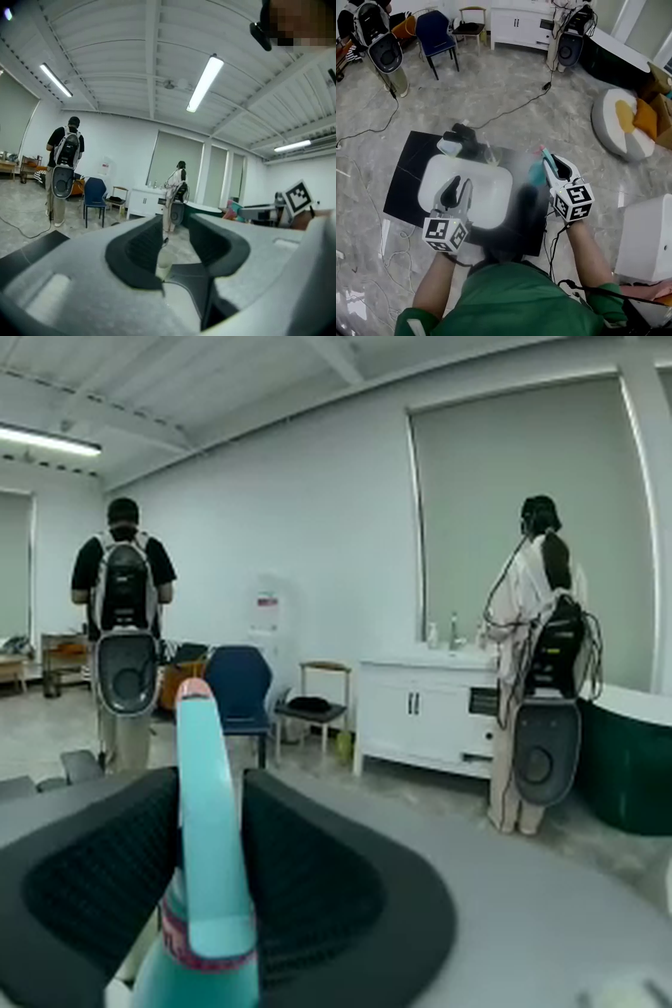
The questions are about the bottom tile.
Under 300 cm from the camera, the point at x=324, y=717? Return a boolean.
true

What depth does the camera see the point at x=455, y=532 at?
238 cm

how far is the point at x=54, y=423 from the point at x=532, y=414 in real life
386 cm

What's the depth of the point at x=309, y=427 in this frame?
257 cm

Length of the straight line joining the point at x=359, y=468 and the point at x=455, y=532?
85 cm

If I'm looking through this camera, how far away is the point at x=359, y=468?
250 cm

Looking at this photo, what's the depth of the point at x=54, y=423?
204 cm

Depth of the point at x=532, y=414 from the viewer?
202 cm

